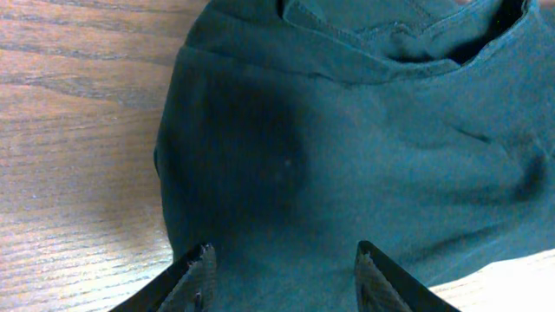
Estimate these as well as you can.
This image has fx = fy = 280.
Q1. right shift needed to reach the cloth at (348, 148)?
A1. yes

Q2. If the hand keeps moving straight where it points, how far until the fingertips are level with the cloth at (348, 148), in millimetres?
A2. 76 millimetres

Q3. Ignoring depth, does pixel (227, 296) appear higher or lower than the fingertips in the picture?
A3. lower

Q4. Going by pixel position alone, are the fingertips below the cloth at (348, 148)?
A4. yes

